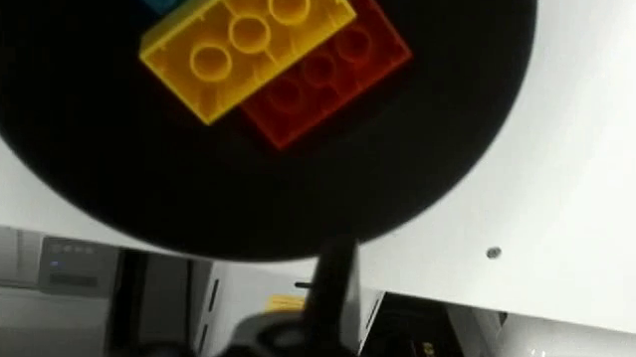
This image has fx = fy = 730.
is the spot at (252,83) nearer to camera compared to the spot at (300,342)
no
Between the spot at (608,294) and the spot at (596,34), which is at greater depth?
spot at (608,294)
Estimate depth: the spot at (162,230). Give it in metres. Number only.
0.274
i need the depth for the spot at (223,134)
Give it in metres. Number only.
0.302
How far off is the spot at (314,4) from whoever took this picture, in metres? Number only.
0.255
